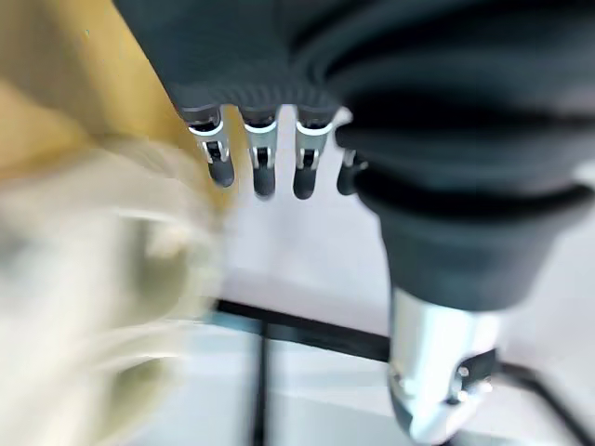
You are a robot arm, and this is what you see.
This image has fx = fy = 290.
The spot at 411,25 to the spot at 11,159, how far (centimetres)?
18.1
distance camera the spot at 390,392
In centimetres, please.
11.0
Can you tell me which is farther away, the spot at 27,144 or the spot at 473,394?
spot at 27,144
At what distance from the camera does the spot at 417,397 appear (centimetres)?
9.8
